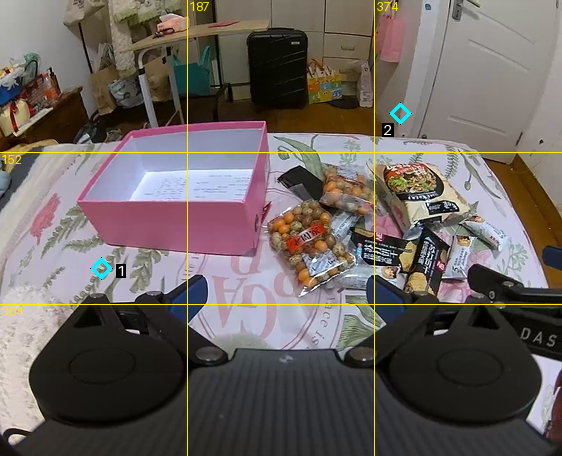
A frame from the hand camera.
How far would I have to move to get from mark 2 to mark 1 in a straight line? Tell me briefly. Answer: approx 148.5 cm
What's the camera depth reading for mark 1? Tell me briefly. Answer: Roughly 36.4 cm from the viewpoint.
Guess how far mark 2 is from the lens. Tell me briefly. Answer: Looks like 128.0 cm.
